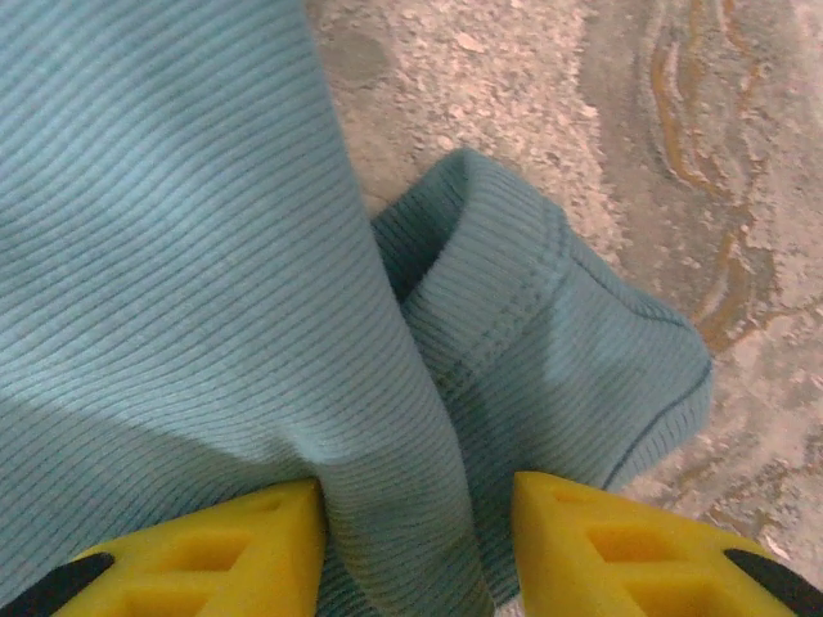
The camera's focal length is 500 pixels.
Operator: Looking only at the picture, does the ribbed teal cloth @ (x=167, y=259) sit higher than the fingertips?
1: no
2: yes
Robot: 2: yes
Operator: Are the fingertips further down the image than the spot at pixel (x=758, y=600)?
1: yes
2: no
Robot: 2: no
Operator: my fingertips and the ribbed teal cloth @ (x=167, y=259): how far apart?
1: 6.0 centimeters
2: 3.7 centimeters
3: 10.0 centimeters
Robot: 1: 6.0 centimeters
